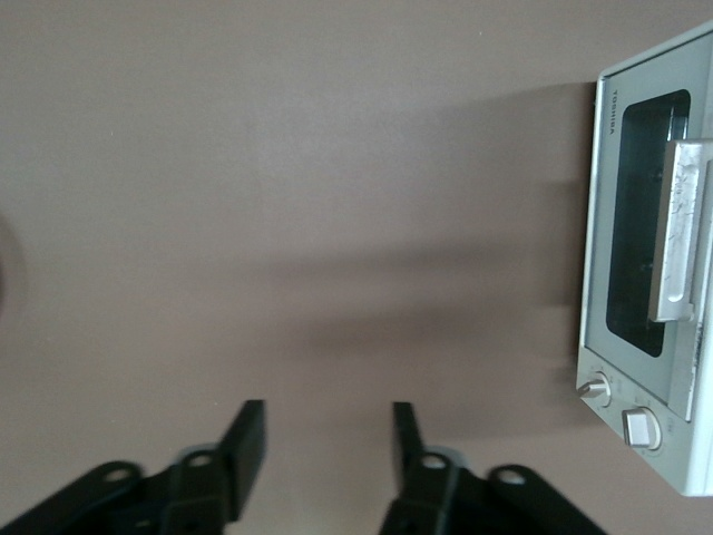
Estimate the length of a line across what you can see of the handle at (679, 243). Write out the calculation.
Actual size ≈ 13.2 cm
Opposite edges: (671, 320), (690, 141)
Size in the image = √((690 - 671)² + (320 - 141)²) = 180 px
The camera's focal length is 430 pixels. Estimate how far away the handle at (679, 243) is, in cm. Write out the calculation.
Distance from the camera = focal length · actual size / size in the image = 430 · 13.2 / 180 = 31.5 cm
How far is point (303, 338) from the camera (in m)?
0.520
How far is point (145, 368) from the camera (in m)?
0.524
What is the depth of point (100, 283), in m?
0.502
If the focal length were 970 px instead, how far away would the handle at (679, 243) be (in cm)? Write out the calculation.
Distance from the camera = focal length · actual size / size in the image = 970 · 13.2 / 180 = 71.1 cm
